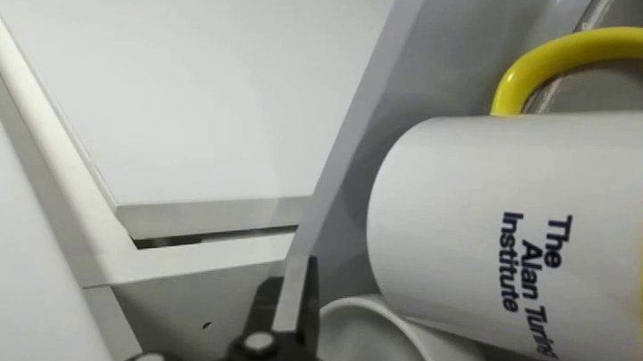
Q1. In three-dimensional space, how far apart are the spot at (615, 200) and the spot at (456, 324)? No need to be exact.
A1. Close to 3 in.

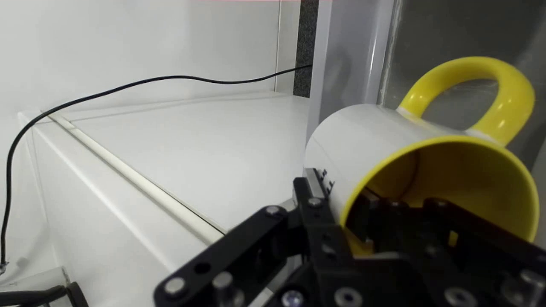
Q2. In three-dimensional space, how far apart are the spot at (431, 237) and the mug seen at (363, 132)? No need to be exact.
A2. Close to 2 in.

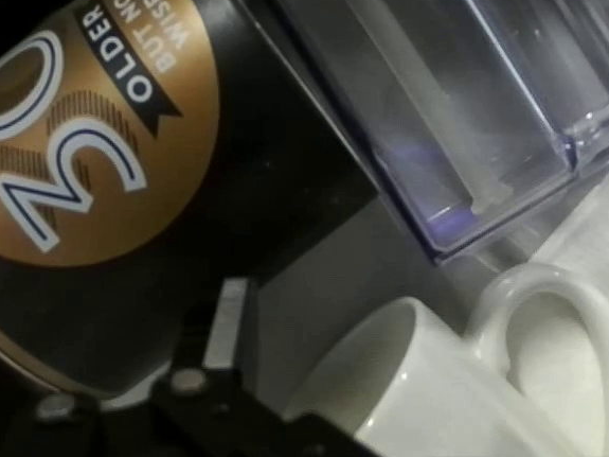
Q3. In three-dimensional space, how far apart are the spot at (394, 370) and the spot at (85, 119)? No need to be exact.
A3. Close to 4 in.

